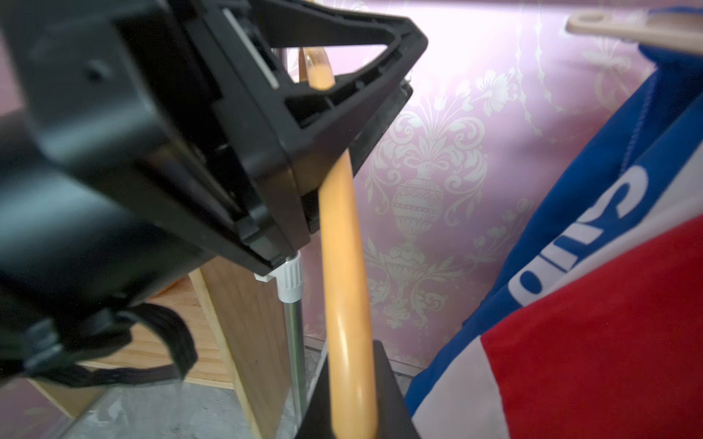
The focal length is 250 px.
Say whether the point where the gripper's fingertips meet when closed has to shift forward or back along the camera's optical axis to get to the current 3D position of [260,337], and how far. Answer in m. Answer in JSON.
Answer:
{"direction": "forward", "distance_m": 0.268}

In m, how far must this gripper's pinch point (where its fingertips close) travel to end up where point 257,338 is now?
0.31

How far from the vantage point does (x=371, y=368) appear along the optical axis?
63 millimetres

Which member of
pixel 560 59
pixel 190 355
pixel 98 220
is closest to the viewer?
pixel 98 220

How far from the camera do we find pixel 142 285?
6.5 cm

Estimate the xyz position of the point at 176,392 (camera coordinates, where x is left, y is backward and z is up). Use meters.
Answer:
(0.360, -0.505, -0.340)

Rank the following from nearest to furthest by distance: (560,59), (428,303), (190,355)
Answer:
1. (190,355)
2. (560,59)
3. (428,303)

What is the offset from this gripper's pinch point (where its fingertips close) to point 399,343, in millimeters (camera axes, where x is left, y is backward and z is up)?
(-108, -471, -224)

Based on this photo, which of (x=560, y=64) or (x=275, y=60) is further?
(x=560, y=64)

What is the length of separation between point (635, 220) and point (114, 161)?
7.72 inches

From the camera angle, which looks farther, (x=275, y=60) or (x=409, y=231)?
(x=409, y=231)

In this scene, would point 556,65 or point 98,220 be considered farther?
point 556,65

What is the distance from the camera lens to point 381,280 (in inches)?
19.47

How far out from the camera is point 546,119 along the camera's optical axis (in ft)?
1.02

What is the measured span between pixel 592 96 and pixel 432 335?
456mm

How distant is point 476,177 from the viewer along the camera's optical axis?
0.36 metres

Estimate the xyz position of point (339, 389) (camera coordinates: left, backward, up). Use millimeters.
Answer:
(3, -60, -39)

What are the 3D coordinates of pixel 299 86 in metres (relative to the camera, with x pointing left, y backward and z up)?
(0.013, -0.061, 0.030)

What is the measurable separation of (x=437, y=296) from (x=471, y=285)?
6.6 cm

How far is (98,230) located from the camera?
0.169 feet

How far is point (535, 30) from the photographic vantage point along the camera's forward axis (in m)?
0.28

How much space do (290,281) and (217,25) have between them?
217 mm

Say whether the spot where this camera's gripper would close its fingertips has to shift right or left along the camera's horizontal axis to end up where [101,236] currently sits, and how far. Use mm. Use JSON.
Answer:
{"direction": "left", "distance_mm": 54}

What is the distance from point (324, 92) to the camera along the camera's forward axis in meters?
0.06

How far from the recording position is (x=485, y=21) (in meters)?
0.28

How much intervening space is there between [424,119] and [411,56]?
276 mm
